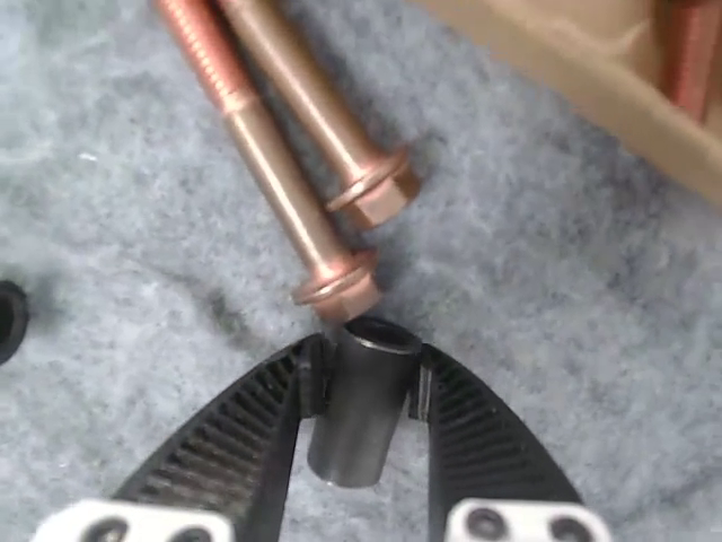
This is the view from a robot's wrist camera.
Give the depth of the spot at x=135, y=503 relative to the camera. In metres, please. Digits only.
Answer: 0.078
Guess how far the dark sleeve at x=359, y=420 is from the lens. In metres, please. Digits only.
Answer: 0.117
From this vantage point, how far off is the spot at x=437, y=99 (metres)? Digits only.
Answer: 0.117
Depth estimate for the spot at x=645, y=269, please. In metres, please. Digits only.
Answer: 0.119
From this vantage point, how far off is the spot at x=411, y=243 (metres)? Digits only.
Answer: 0.125
